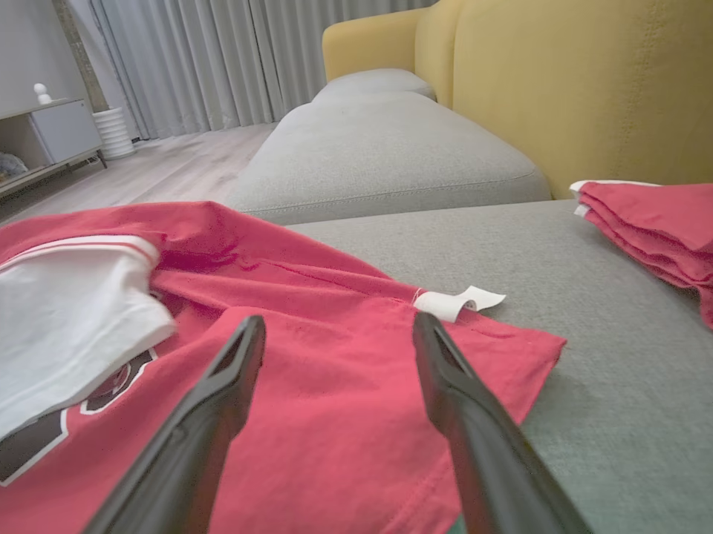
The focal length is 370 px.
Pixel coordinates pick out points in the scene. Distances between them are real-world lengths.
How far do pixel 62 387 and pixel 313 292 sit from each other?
13.3cm

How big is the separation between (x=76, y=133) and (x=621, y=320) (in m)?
3.124

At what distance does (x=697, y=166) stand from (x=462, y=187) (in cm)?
28.7

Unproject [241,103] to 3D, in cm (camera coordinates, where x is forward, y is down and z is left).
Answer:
(341.8, -150.4, 106.5)

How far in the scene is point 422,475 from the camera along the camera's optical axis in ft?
0.445

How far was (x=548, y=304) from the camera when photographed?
22.8 cm

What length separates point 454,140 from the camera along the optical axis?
27.16 inches

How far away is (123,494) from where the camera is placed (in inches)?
2.11

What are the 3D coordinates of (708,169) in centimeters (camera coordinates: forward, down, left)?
(48.2, -12.4, -44.6)

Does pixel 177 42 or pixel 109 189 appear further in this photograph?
pixel 177 42

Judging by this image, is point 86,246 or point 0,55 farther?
point 0,55

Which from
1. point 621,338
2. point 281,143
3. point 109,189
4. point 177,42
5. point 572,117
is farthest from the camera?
point 177,42

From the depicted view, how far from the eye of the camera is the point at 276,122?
3.471 m

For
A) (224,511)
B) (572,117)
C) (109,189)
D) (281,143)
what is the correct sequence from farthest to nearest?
(109,189) > (281,143) > (572,117) > (224,511)

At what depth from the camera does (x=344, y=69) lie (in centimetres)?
258.7

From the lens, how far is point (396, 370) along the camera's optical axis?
17.6 cm

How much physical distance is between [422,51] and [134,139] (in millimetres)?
2959

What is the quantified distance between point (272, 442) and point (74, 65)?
380.6 centimetres

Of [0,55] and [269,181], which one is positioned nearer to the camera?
[269,181]

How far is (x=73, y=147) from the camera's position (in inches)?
92.51

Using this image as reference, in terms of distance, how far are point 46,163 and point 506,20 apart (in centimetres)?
263.9

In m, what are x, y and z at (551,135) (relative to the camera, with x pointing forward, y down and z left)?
(0.630, -0.214, -0.317)

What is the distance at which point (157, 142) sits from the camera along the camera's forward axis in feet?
11.094
